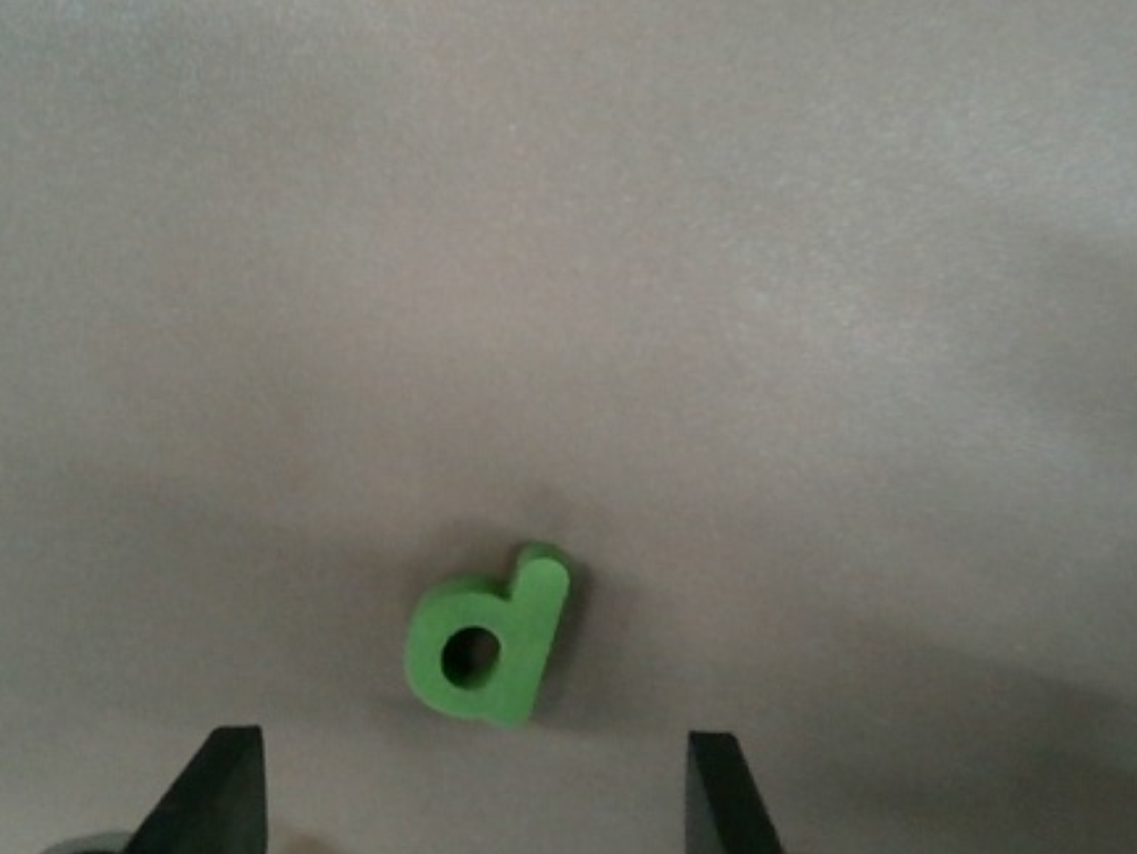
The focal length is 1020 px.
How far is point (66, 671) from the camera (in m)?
0.18
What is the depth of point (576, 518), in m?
0.18
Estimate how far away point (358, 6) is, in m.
0.15
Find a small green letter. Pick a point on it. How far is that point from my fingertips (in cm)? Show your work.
Where the fingertips would meet: pixel (472, 811), depth ≈ 16.4 cm
Small green letter: pixel (479, 645), depth ≈ 18.0 cm
Ahead = object depth - fingertip depth = 18.0 - 16.4 = 1.6 cm
Right of the fingertips ≈ 0.0 cm
Down from the fingertips ≈ -2.4 cm
Distance = √(ahead² + right² + down²) = √(1.6² + 0.0² + (-2.4)²) = 2.9 cm
